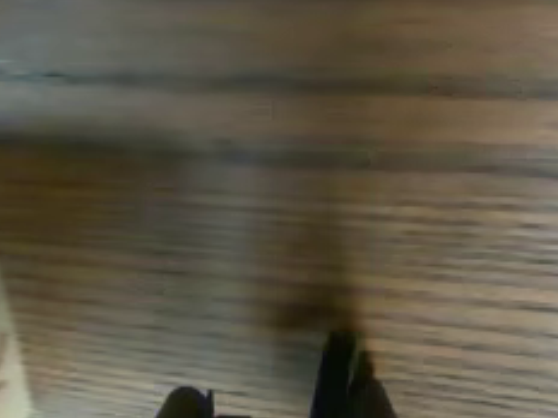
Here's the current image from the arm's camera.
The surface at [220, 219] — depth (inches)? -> Close to 4 in.
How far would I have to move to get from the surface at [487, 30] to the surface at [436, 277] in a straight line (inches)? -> I get 1 in.
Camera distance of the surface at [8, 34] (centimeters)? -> Close to 9 cm.
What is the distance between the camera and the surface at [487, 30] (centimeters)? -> About 8 cm from the camera.
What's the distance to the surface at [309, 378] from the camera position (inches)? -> 4 in or so.
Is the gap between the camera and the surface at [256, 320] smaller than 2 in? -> no
